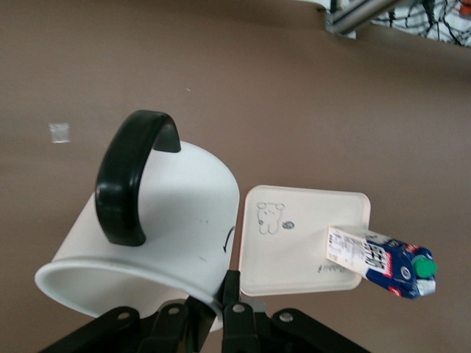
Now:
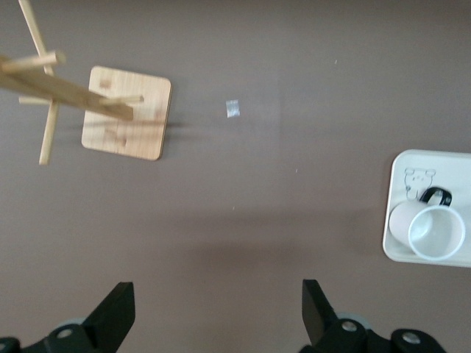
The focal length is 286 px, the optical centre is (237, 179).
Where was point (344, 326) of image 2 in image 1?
on the gripper
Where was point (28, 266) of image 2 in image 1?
out of view
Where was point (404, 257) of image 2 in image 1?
[257, 291]
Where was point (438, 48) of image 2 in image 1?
[284, 88]
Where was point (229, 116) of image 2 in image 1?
[55, 141]
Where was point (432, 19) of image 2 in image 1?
[278, 61]
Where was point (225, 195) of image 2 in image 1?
[50, 241]
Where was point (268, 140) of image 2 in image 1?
hidden
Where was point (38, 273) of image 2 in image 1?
out of view
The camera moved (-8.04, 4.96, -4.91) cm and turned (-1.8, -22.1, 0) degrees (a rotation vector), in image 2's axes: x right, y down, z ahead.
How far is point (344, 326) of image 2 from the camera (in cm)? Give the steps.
Match in image 1: it moves with the camera, so can't triangulate
Depth ≈ 10.4 cm
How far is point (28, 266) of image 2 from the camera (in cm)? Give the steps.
Match in image 1: out of view, so can't triangulate
Depth ≈ 60.5 cm
